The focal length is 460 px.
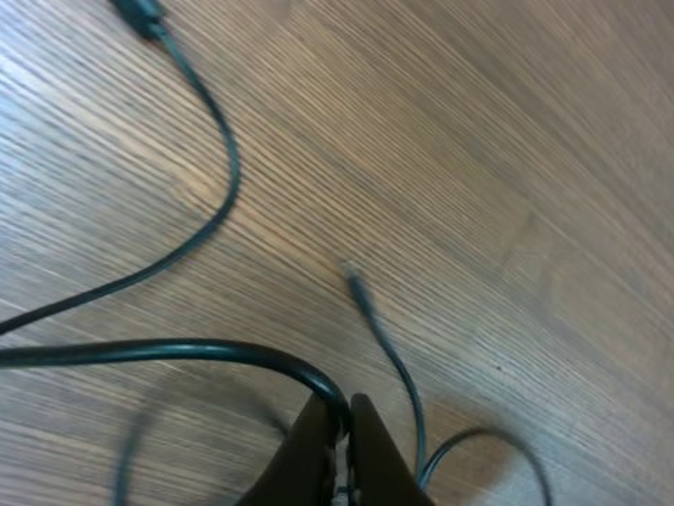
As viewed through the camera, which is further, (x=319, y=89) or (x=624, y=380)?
(x=624, y=380)

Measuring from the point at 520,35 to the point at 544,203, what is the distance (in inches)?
3.70

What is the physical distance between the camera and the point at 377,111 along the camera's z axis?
0.693 ft

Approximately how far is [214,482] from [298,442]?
0.135 meters

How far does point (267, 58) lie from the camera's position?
18.9cm

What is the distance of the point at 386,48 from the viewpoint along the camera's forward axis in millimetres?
213

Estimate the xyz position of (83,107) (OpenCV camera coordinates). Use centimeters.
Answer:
(-8.9, -5.1, 16.0)

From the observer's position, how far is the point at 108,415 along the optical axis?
0.541ft

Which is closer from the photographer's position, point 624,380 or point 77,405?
point 77,405

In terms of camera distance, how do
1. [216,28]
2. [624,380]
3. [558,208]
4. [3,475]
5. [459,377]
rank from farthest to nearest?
[624,380]
[558,208]
[459,377]
[216,28]
[3,475]

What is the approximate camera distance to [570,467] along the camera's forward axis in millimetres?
275

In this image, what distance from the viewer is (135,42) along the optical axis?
16.7 centimetres

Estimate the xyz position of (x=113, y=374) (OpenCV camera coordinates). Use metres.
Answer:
(-0.081, 0.044, 0.165)

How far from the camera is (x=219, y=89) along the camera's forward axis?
180 millimetres

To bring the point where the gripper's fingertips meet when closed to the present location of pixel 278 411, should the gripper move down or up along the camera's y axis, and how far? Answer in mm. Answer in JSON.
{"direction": "down", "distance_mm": 33}

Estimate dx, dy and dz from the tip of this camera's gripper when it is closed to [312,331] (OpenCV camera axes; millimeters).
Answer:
(-11, 0, 104)

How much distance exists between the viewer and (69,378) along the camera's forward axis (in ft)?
0.523

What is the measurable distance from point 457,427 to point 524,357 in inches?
2.27

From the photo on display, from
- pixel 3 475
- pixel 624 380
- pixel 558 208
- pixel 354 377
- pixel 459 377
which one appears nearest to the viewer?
pixel 3 475

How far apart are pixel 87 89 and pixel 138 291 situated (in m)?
0.074

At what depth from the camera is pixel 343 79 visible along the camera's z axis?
0.667ft

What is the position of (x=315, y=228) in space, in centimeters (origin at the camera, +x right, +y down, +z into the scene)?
(-0.9, -1.1, 19.9)

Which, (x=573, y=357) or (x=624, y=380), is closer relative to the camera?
(x=573, y=357)

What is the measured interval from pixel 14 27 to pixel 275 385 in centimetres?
15.9

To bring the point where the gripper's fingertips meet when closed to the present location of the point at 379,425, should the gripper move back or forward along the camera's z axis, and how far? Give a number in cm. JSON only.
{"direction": "back", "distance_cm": 1.8}

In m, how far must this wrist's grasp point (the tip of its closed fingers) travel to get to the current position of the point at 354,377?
0.115

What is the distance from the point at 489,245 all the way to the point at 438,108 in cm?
7.6
